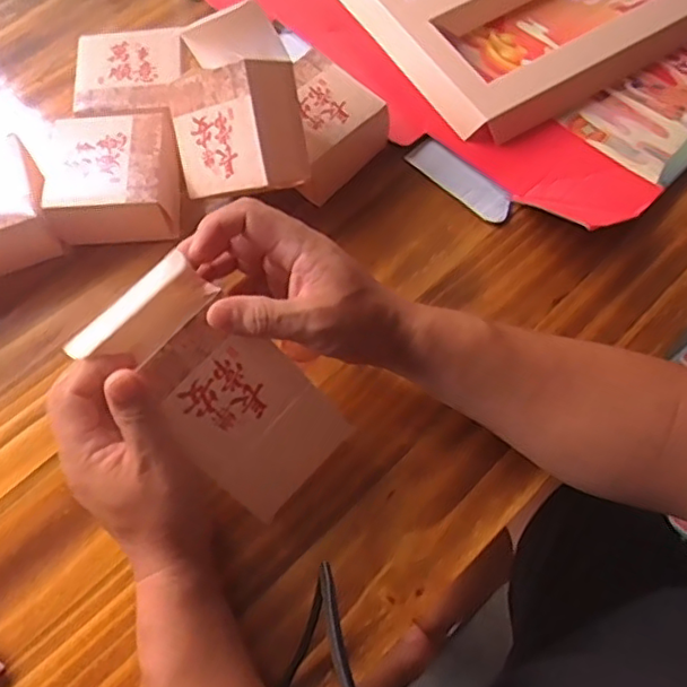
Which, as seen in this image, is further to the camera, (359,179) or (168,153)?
(359,179)

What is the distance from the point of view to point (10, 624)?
41.9cm

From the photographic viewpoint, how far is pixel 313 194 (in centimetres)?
53.9

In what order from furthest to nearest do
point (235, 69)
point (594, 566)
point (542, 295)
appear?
1. point (594, 566)
2. point (542, 295)
3. point (235, 69)

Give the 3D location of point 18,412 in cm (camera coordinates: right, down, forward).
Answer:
(-23.5, 5.0, 47.7)

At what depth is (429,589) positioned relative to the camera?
1.401 ft

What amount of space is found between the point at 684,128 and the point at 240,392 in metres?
0.44

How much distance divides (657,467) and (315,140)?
0.33 m

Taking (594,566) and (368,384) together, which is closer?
(368,384)

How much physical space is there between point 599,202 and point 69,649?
0.49 meters

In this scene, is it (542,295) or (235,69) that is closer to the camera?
(235,69)

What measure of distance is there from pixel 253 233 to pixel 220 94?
13.9cm

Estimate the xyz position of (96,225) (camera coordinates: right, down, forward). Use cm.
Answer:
(-19.3, -9.2, 51.5)

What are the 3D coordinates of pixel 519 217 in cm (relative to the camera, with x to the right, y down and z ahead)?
(14.2, -10.1, 53.1)

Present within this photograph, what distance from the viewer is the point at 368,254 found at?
53.6 cm

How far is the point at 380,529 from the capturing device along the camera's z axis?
0.44 meters

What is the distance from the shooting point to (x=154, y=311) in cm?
39.6

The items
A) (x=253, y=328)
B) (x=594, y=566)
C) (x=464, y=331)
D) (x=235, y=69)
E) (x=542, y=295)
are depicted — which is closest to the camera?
(x=253, y=328)

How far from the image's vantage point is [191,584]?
0.37m

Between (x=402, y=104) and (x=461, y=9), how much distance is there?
0.12m

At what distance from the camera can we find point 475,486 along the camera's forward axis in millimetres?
451

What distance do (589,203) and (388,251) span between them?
0.533ft

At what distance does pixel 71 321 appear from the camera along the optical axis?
0.51m
